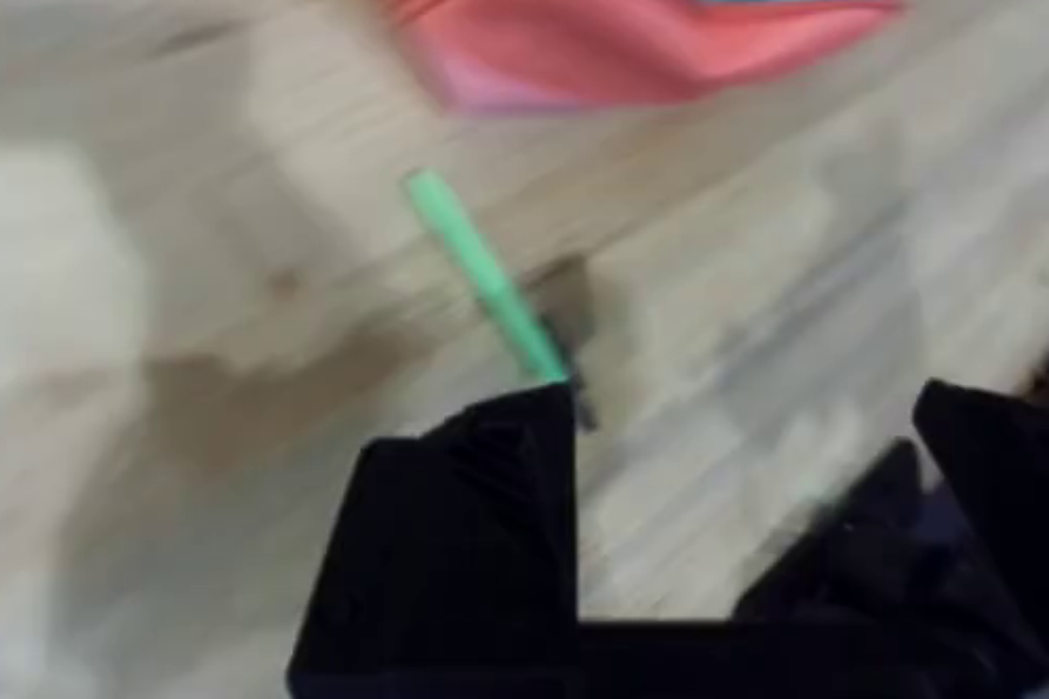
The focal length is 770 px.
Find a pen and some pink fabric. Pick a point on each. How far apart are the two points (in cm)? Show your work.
Pen: at (481, 266), depth ≈ 31.8 cm
Pink fabric: at (601, 26), depth ≈ 26.1 cm
Offset across the image ≈ 8.9 cm
Depth offset = 31.8 − 26.1 = 5.7 cm
Total distance = √(offset across the image² + depth offset²) = √(8.9² + 5.7²) = 10.6 cm
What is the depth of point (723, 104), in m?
0.402
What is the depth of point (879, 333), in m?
0.529
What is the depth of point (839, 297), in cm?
49.2
